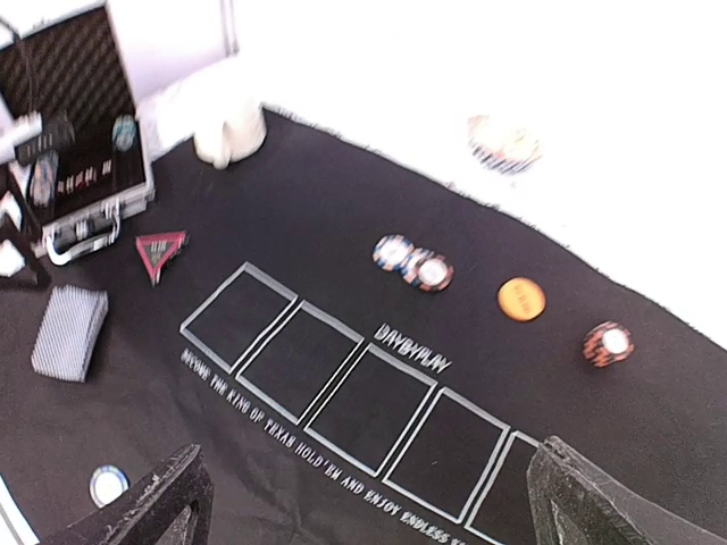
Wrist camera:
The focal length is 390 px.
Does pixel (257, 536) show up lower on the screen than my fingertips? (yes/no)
Yes.
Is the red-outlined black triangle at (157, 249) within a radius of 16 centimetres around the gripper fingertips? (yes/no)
No.
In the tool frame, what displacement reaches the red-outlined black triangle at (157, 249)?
Left 22.9 centimetres, down 5.5 centimetres, forward 29.7 centimetres.
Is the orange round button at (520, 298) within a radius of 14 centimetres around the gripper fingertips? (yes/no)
No.
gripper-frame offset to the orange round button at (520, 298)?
Right 16.4 centimetres, down 10.4 centimetres, forward 27.6 centimetres.
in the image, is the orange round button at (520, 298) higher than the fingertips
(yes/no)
Yes.
